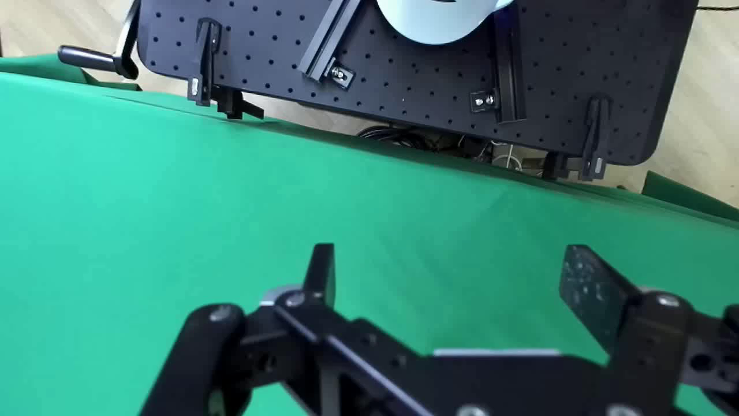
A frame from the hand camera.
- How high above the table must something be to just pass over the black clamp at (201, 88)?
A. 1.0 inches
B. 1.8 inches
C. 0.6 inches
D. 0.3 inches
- A.
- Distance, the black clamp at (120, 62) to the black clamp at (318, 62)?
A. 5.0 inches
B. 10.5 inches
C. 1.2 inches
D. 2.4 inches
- B.
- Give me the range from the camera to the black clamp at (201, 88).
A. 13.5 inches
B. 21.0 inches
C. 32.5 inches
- B.
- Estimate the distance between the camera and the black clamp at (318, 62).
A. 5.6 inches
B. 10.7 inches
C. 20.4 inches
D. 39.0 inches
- C.
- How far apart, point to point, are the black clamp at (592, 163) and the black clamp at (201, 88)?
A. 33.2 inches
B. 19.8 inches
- B.
